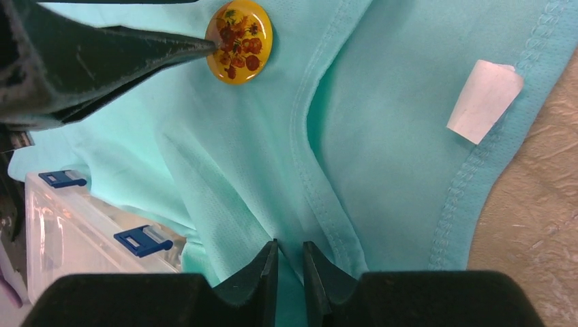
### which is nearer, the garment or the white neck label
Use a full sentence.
Comparing the garment with the white neck label, the nearer to the camera is the white neck label.

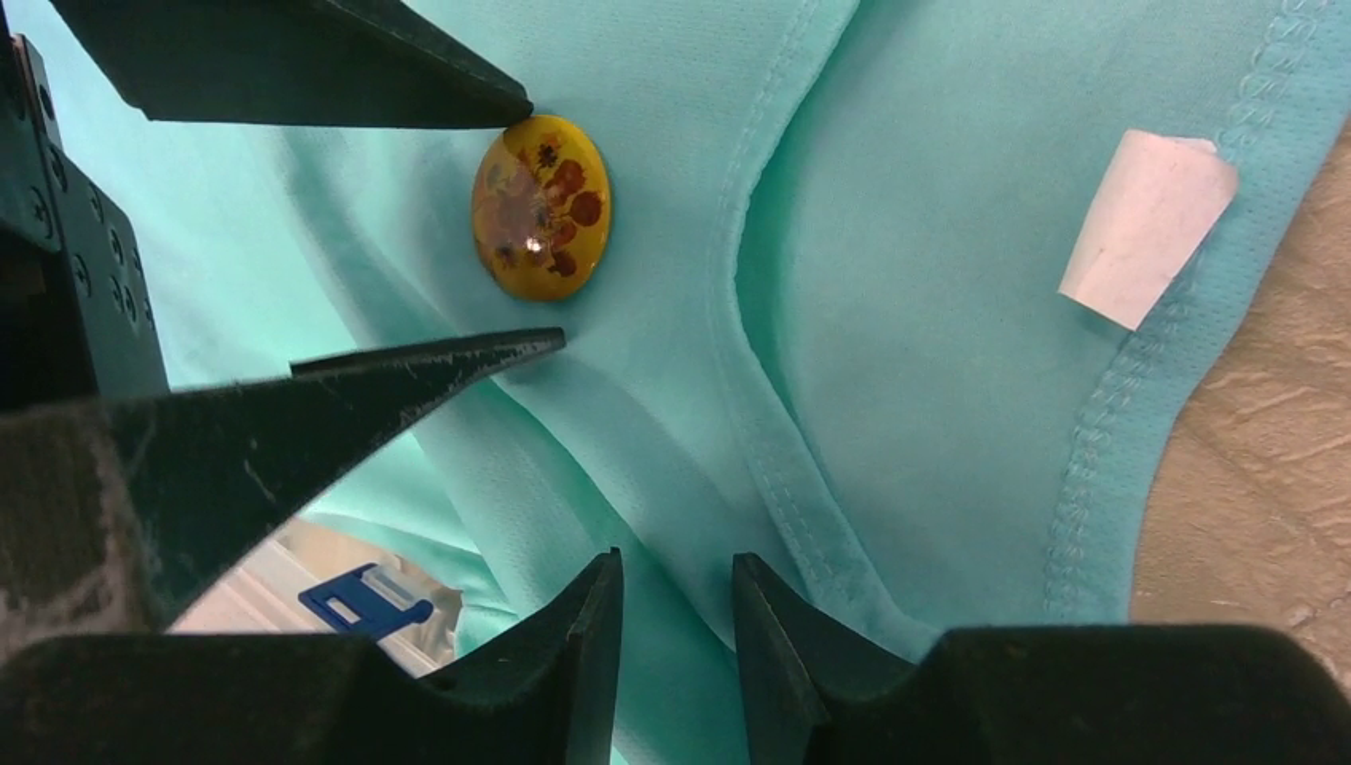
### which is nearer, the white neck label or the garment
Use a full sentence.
Comparing the white neck label with the garment, the nearer to the camera is the white neck label.

